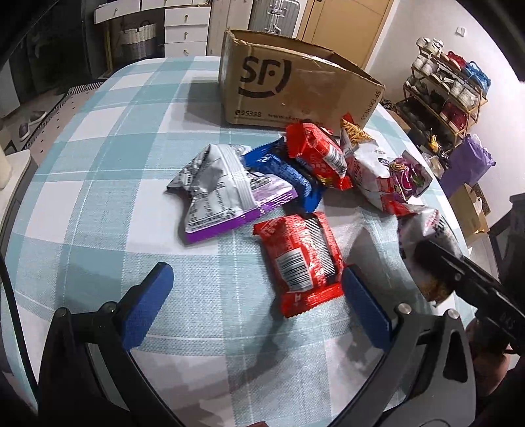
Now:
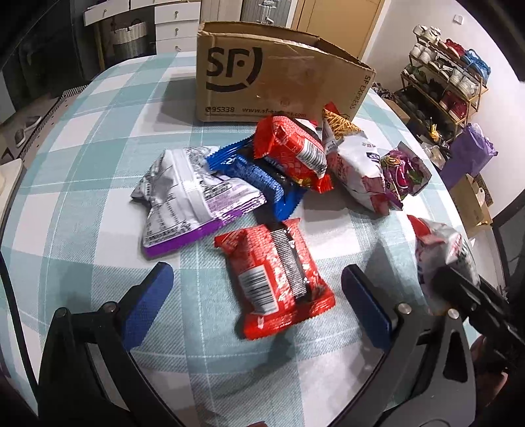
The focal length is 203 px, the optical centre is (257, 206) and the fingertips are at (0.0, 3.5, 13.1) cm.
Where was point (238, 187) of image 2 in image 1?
[276, 181]
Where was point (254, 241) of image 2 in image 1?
[292, 227]
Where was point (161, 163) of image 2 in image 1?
[207, 155]
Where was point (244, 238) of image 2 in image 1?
[282, 225]
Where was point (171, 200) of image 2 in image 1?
[220, 188]
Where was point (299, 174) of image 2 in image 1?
[323, 174]
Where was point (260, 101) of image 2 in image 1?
[284, 109]
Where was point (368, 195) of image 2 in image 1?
[379, 194]
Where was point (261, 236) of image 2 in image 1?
[297, 223]
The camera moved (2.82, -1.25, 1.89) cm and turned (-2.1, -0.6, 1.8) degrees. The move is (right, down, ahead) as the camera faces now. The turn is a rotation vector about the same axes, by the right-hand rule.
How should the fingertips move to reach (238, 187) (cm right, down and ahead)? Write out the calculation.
In image 1: (276, 181)
Lens distortion: small
Corrected for the turn = (276, 181) rotated by (2.1, 0.6, -1.8) degrees = (277, 173)
Shift in x = 277 - 238 = 39 px
Pixels from centre = 277 - 257 = 20 px
Depth = (focal length * move right - pixels from centre * move ahead) / shift = (203 * 2.82 - 20 * 1.89) / 39 = (572.46 - 37.8) / 39 = 534.66 / 39 = 13.7 cm
Right of the camera = (x - centre x) * depth / focal length = (238 - 257) * 13.7 / 203 = -1.3 cm
Down from the camera = (y - centre y) * depth / focal length = (187 - 206) * 13.7 / 203 = -1.3 cm
Offset = (right, down, depth) - fingertips = (-1.3, -1.3, 13.7) - (0.0, 3.5, 13.1) = (-1.3, -4.8, 0.6) cm
Would the fingertips close on that exact spot? no
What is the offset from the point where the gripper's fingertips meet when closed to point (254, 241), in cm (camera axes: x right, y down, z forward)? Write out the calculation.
In image 1: (292, 227)
Lens distortion: small
Corrected for the turn = (292, 227) rotated by (2.1, 0.6, -1.8) degrees = (295, 218)
Shift in x = 295 - 254 = 41 px
Pixels from centre = 295 - 257 = 38 px
Depth = (focal length * move right - pixels from centre * move ahead) / shift = (203 * 2.82 - 38 * 1.89) / 41 = (572.46 - 71.82) / 41 = 500.64 / 41 = 12.2 cm
Right of the camera = (x - centre x) * depth / focal length = (254 - 257) * 12.2 / 203 = -0.2 cm
Down from the camera = (y - centre y) * depth / focal length = (241 - 206) * 12.2 / 203 = 2.1 cm
Offset = (right, down, depth) - fingertips = (-0.2, 2.1, 12.2) - (0.0, 3.5, 13.1) = (-0.2, -1.4, -0.9) cm
Would the fingertips close on that exact spot? maybe
